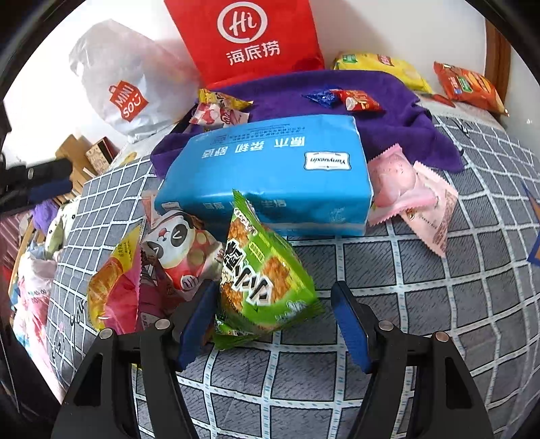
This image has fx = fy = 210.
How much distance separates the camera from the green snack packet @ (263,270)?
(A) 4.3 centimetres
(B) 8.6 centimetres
B
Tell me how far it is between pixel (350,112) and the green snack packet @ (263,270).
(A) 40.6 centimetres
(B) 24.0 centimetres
B
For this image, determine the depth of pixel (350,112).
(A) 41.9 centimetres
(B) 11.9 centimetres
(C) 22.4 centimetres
C
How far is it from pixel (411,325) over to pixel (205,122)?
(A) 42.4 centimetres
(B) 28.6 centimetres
B
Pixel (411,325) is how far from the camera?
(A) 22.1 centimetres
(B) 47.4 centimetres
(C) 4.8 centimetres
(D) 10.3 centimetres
D
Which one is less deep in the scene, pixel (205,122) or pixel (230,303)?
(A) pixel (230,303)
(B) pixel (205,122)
A
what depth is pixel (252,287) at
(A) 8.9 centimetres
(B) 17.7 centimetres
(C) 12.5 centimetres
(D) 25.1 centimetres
A
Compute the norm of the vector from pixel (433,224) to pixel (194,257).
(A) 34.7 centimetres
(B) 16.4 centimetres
B
